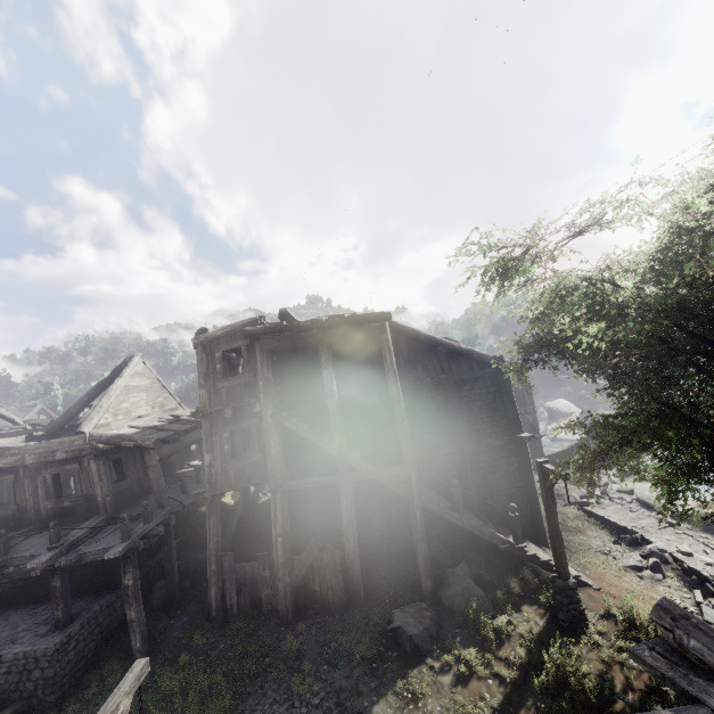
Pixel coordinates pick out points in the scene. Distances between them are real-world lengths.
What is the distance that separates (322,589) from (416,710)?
4.28 m

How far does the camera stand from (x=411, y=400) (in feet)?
50.0

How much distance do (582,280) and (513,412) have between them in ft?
31.9

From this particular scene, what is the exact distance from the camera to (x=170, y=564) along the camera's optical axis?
1309 cm

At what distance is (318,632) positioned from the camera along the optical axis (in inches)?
439

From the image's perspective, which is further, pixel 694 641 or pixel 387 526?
pixel 387 526

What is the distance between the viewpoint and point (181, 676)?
31.5 feet

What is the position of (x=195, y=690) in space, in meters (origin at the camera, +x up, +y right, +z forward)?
(-9.03, -4.36, 9.68)

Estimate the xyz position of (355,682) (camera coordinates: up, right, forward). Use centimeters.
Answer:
(-864, -3, 953)

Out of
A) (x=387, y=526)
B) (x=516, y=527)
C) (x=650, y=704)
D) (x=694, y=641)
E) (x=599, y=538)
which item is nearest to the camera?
(x=694, y=641)

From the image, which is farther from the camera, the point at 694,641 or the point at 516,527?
the point at 516,527

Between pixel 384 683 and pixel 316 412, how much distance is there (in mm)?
8665

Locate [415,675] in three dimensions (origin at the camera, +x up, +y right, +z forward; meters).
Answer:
(-8.48, 1.54, 9.56)

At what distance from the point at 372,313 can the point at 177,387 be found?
44792 millimetres

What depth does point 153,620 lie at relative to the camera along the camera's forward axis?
12320 millimetres

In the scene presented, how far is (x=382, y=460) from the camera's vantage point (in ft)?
48.3

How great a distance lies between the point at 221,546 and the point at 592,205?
14.4 metres

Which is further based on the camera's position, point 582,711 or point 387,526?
point 387,526

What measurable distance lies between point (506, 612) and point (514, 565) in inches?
102

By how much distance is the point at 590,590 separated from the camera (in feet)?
40.6

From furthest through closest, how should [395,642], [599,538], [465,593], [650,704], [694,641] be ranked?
1. [599,538]
2. [465,593]
3. [395,642]
4. [650,704]
5. [694,641]

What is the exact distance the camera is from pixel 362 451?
48.7 ft

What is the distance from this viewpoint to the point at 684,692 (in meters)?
3.87
